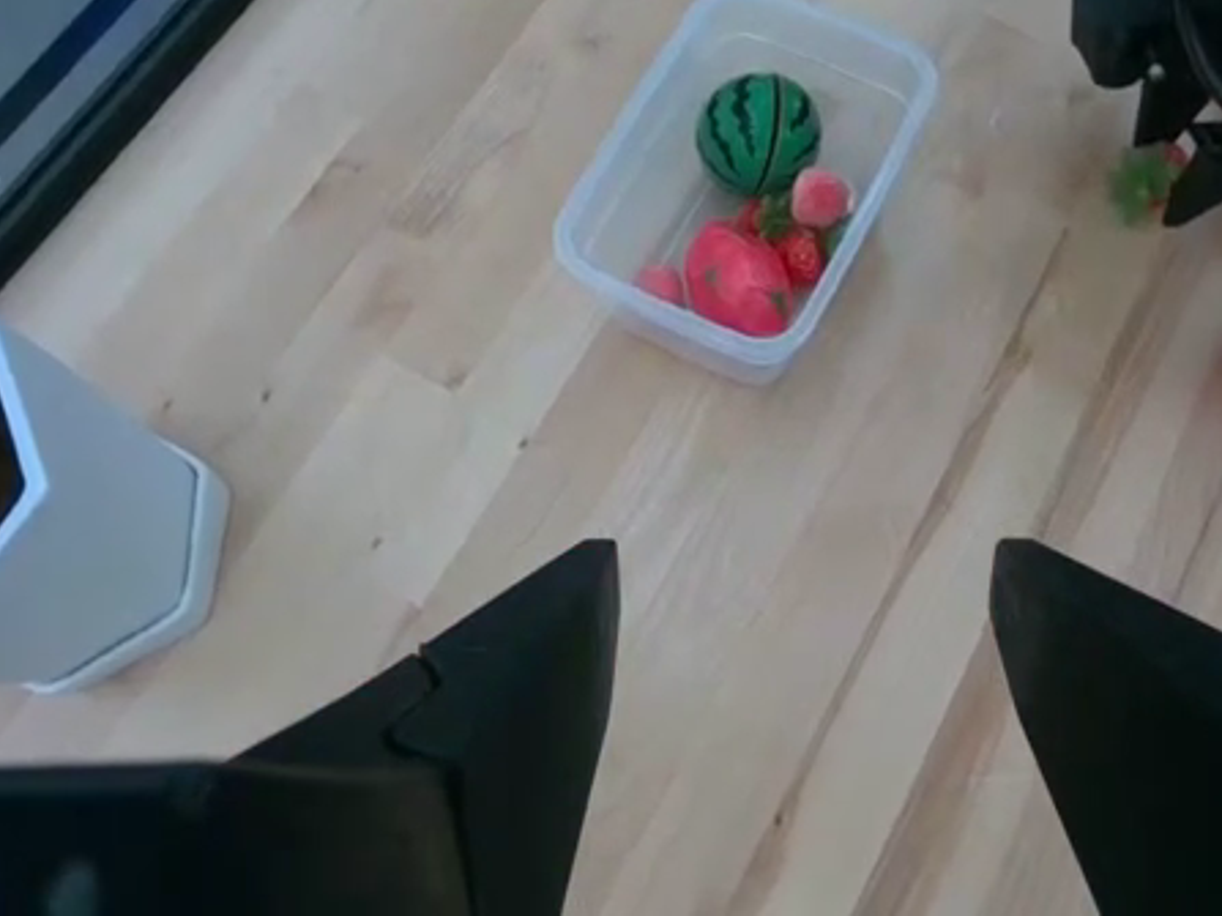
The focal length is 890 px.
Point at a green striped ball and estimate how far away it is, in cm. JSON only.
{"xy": [761, 132], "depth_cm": 42.1}
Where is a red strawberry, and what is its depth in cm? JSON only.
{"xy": [734, 280], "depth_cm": 40.7}
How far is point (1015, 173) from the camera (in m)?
0.476
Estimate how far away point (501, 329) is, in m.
0.456
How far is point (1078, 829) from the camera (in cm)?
8.7
